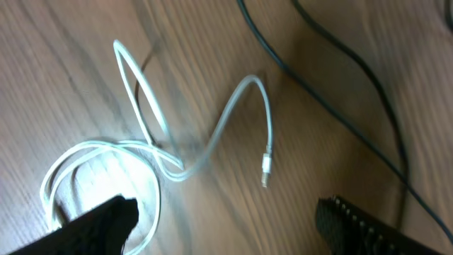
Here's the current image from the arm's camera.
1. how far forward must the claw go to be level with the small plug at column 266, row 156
The along-axis distance from the fingertips to the small plug at column 266, row 156 works out to 109 mm.
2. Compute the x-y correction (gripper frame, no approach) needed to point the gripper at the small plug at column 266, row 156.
Aligning the claw with the small plug at column 266, row 156 in the tool frame takes 36 mm to the right and 46 mm down.
